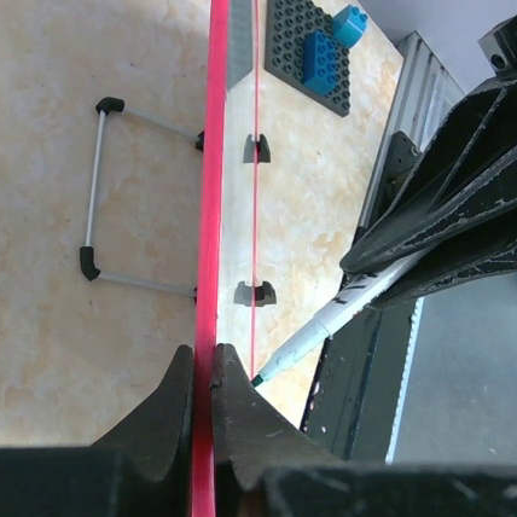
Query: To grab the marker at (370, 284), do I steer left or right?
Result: right
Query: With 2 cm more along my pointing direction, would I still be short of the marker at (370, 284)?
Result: Yes
